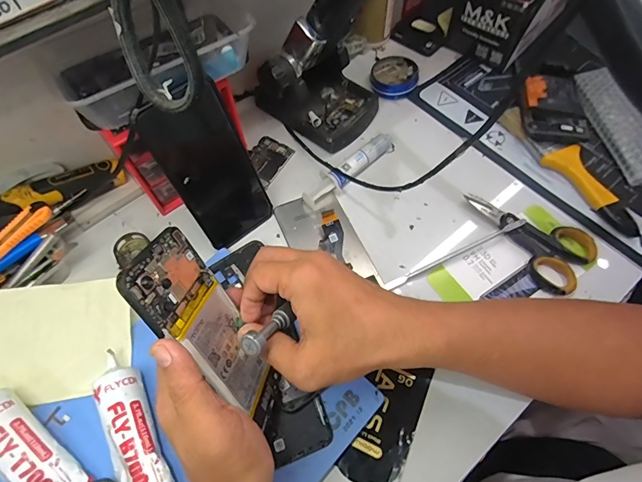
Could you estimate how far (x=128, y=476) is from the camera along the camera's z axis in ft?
0.985

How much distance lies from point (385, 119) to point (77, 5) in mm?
358

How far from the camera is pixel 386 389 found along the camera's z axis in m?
0.356

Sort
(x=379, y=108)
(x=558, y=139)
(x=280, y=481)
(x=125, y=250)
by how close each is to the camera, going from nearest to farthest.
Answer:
(x=280, y=481)
(x=125, y=250)
(x=558, y=139)
(x=379, y=108)

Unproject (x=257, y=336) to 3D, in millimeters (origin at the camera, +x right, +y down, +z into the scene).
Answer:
(-43, 65, 268)

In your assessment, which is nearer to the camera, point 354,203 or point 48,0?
point 48,0

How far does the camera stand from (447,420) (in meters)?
0.343

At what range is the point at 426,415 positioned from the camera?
34.3 cm

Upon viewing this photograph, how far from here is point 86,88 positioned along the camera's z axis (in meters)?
0.364

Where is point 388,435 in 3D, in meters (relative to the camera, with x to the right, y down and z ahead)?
(0.058, 0.168, 0.339)

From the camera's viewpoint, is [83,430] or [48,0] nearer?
[48,0]

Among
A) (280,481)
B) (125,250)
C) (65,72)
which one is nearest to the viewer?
(280,481)

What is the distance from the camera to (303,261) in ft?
0.925

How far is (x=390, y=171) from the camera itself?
477 mm

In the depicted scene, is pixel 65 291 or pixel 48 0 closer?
pixel 48 0

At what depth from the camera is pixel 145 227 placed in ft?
1.456

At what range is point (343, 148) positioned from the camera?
0.486 metres

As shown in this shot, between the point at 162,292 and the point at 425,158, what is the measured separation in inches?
13.80

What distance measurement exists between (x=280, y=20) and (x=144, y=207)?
0.310m

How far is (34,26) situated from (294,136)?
0.975 feet

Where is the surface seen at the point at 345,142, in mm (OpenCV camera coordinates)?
(29, -120, 478)

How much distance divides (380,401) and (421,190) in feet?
0.766

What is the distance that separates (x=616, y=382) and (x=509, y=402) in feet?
0.279
